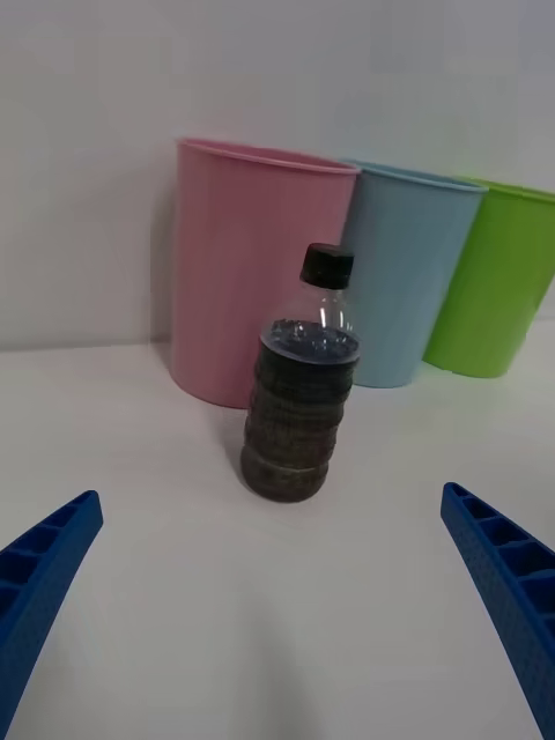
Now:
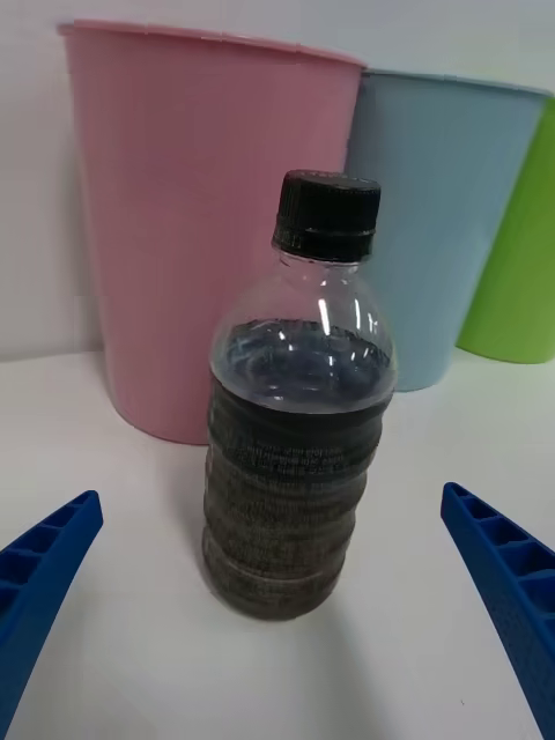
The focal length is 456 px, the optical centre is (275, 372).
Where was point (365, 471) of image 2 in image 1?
[341, 406]
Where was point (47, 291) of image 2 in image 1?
[129, 298]
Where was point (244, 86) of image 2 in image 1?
[286, 187]
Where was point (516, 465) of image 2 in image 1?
[453, 439]
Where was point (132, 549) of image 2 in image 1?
[194, 461]
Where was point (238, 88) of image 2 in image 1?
[283, 188]
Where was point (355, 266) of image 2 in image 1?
[340, 292]
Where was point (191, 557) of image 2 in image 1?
[231, 468]
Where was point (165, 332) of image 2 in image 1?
[221, 328]
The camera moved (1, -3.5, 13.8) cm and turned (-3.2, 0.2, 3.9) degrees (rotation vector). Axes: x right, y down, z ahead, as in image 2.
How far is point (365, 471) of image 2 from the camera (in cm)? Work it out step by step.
Match in image 1: (341, 406)
Lens distortion: small
Corrected for the turn = (341, 406) rotated by (3.2, -0.2, -3.9) degrees = (341, 376)
Disparity in y = 376 - 471 = -95 px
Pixels from centre = 376 - 372 = 4 px
Depth = (focal length × move down - pixels from centre × move ahead) / disparity = (456 × (-3.5) - 4 × 13.8) / (-95) = (-1596 - 55.2) / (-95) = -1651.2 / (-95) = 17.4 cm
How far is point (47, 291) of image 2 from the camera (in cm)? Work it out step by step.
Match in image 1: (129, 298)
Lens distortion: small
Corrected for the turn = (129, 298) rotated by (3.2, -0.2, -3.9) degrees = (120, 282)
Disparity in x = 120 - 47 = 73 px
Pixels from centre = 120 - 275 = -155 px
Depth = (focal length × move right - pixels from centre × move ahead) / disparity = (456 × 1 - (-155) × 13.8) / 73 = (456 - (-2139)) / 73 = 2595 / 73 = 35.5 cm
